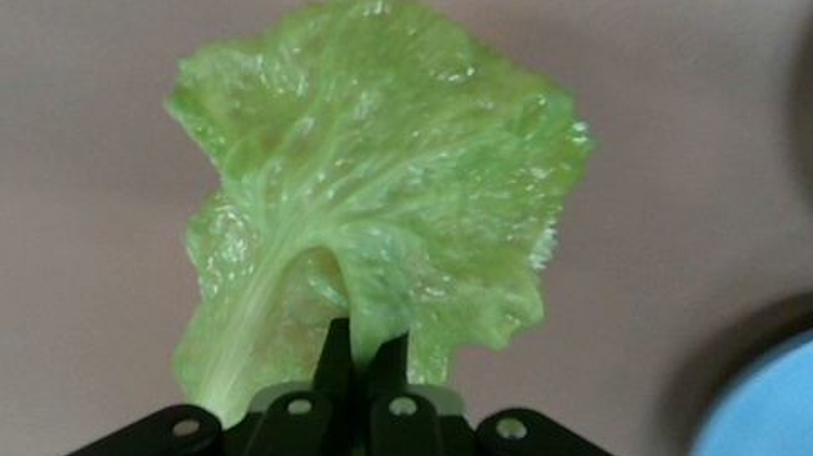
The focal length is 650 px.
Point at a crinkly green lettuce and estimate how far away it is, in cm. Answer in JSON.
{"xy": [399, 166], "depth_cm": 15.1}
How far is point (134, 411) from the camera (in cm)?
36.2
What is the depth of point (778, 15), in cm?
28.5
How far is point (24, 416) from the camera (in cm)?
36.4
